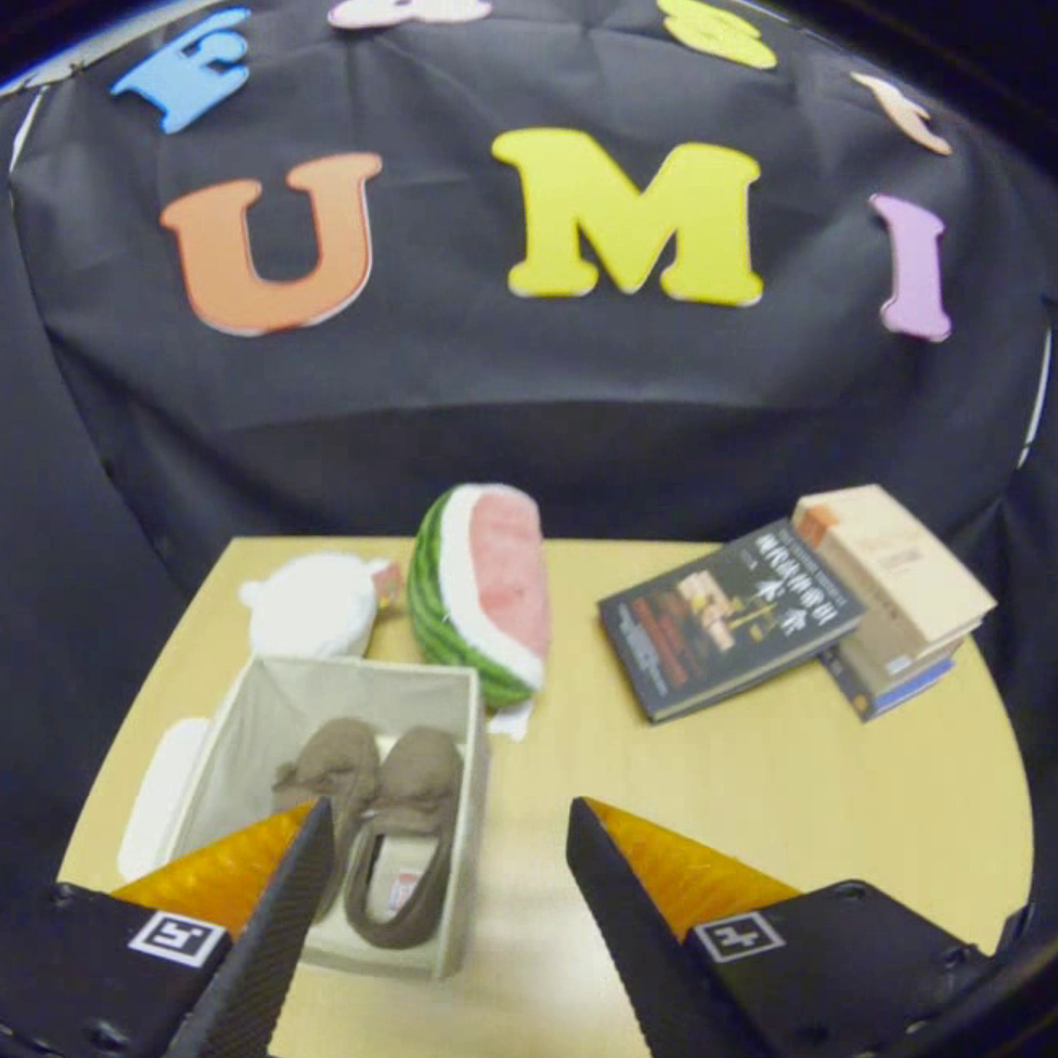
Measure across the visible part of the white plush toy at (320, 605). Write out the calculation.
Actual size ≈ 15.3 cm
Endpoints: (246, 605), (379, 605)
Apparent size = 379 − 246 = 133 px
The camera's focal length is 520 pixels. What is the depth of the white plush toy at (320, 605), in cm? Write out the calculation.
Distance from the camera = focal length × actual size / apparent size = 520 × 15.3 / 133 = 59.8 cm
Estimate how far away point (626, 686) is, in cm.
55.1
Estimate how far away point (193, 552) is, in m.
0.923
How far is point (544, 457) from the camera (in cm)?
73.9
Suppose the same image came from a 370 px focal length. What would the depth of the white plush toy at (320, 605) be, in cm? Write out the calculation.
Distance from the camera = focal length × actual size / apparent size = 370 × 15.3 / 133 = 42.6 cm
